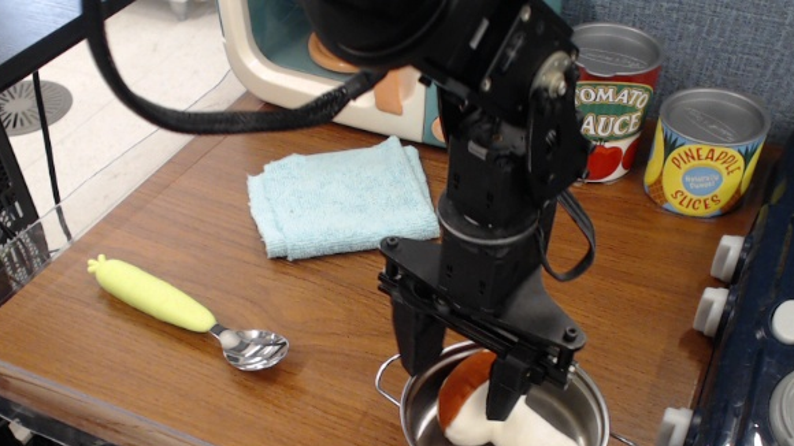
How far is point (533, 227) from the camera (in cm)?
31.7
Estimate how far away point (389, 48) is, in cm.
21.1
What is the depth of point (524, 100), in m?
0.261
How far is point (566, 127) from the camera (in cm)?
28.6
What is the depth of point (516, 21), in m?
0.236
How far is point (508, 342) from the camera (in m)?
0.361
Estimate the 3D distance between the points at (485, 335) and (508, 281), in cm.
3.4
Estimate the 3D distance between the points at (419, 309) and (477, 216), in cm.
7.0
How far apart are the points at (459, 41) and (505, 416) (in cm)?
19.5
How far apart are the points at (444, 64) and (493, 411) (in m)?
0.189
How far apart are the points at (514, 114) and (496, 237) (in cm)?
5.9
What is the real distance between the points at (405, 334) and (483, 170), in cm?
11.0
